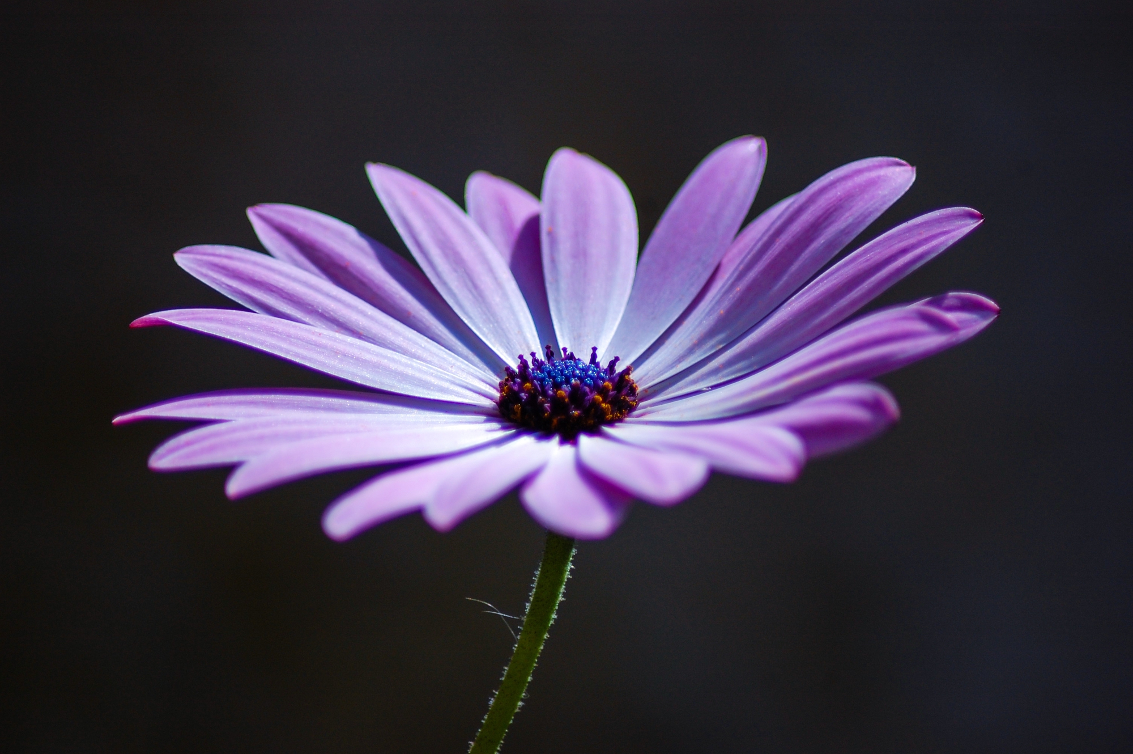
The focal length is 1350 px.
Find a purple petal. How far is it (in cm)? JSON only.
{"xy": [286, 405], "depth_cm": 9.1}
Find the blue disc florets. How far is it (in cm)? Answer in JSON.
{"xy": [565, 393], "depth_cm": 10.3}
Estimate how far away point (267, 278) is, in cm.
9.7
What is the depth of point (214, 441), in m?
0.082
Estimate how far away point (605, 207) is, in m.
0.108
